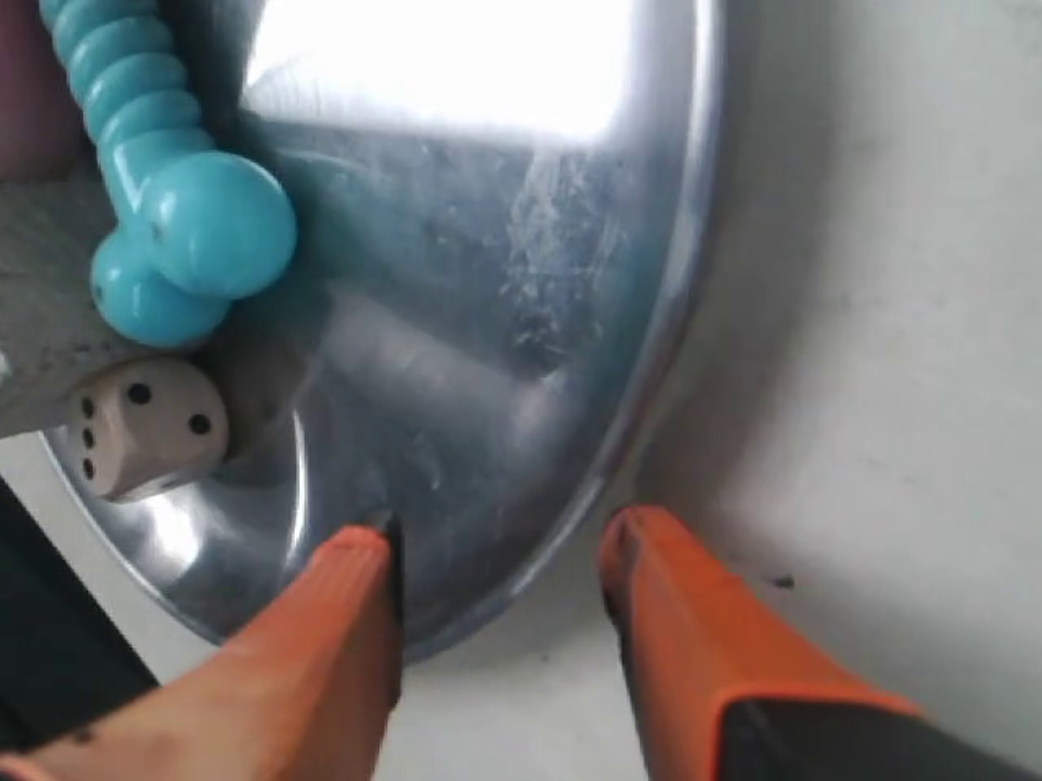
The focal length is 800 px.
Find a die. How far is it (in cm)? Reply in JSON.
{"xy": [150, 418], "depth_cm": 19.1}
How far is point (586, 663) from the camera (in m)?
0.153
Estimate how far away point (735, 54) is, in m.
0.120
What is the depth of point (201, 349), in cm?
21.0
